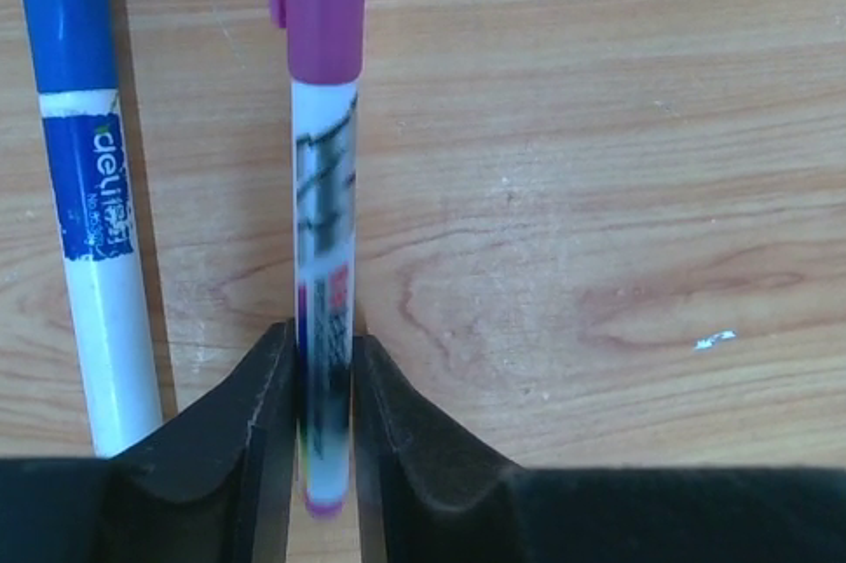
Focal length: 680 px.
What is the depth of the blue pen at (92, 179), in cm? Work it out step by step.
Real span ≈ 1.4 cm
Endpoints: (52, 186), (128, 174)
Span in the image = √((128 - 52)² + (186 - 174)²) = 77 px
Depth = focal length · real span / span in the image = 680 · 1.4 / 77 = 12.4 cm
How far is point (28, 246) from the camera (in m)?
0.146
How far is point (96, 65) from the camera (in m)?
0.126
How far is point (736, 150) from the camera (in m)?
0.142
